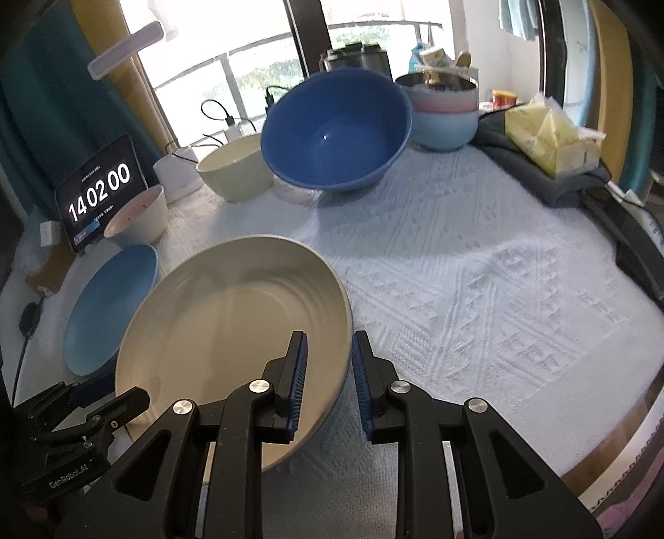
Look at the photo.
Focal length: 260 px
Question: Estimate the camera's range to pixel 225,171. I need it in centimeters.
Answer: 27.4

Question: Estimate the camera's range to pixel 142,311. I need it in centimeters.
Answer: 18.5

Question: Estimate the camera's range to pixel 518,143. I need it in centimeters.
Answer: 23.8

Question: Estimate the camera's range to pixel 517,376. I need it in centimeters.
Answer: 11.9

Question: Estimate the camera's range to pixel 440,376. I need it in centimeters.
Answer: 13.6

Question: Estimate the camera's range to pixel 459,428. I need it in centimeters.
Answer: 6.2

